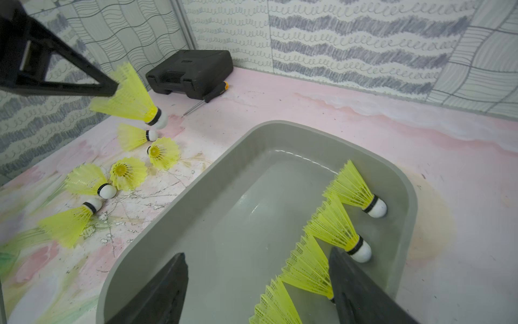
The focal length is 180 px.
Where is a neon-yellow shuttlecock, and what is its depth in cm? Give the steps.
Location: (128, 172)
Edges: (128, 157), (128, 189)
Size in pixels = 189 − 157 = 32 px
Physical size ≈ 6.4 cm
Depth = focal length × physical size ÷ size in pixels = 180 × 6.4 ÷ 32 = 36.0 cm
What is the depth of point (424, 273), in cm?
21.4
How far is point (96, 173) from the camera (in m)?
0.367
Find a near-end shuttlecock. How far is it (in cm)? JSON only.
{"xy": [85, 181], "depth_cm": 35.4}
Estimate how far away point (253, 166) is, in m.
0.349
